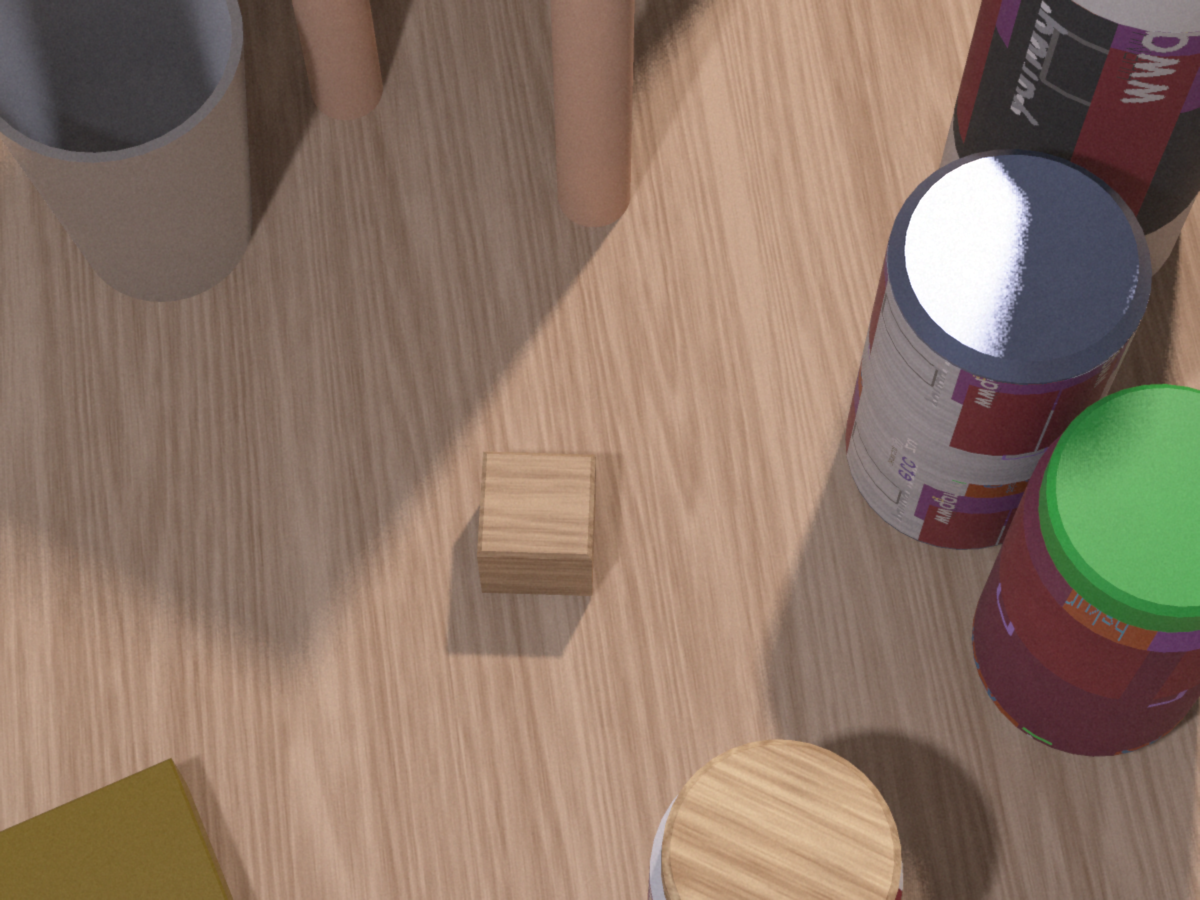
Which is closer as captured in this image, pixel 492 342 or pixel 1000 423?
pixel 1000 423

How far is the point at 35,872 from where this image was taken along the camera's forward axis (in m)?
0.630

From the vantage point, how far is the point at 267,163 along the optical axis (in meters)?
0.747

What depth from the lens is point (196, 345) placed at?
72.2cm

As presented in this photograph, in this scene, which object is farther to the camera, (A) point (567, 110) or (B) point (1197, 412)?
(A) point (567, 110)

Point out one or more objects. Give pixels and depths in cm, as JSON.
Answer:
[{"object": "can", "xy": [990, 338], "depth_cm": 58.7}]

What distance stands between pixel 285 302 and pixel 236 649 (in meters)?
0.111

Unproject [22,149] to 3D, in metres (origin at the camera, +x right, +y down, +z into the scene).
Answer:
(-0.153, -0.079, 0.634)

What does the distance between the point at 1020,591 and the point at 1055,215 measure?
95mm

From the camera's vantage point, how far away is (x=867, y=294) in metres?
0.729

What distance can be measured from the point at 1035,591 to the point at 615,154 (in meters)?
0.191

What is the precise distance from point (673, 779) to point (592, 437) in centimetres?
10.6

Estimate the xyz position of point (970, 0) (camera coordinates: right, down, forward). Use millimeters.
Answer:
(119, -144, 771)

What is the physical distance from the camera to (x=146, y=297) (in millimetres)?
725

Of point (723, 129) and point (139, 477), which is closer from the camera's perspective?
point (139, 477)

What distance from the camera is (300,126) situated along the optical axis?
75.2 cm

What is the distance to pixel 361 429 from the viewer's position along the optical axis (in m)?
0.711

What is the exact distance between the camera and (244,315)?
0.726 metres
